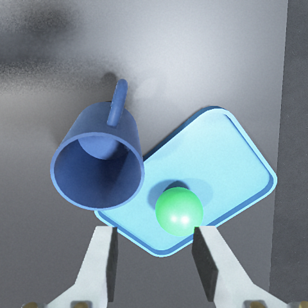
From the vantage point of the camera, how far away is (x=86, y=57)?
0.22 metres

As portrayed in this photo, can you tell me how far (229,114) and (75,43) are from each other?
19.5 cm

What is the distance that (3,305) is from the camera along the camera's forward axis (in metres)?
0.41

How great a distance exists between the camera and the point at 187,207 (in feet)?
0.86

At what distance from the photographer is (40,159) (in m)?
0.26

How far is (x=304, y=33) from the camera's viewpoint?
1.02m

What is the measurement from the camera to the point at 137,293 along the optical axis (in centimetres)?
44.1

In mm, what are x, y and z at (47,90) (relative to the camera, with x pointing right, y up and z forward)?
(-125, 74, 225)

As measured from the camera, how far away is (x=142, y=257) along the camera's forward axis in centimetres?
38.6

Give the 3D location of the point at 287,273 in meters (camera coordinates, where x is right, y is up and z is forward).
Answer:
(1.223, -1.108, 2.000)

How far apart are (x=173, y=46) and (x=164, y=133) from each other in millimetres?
102

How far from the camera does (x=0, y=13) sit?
18.6 centimetres

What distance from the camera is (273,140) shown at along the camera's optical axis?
0.986ft

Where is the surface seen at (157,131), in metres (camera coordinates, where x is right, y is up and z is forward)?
(0.004, 0.030, 0.269)
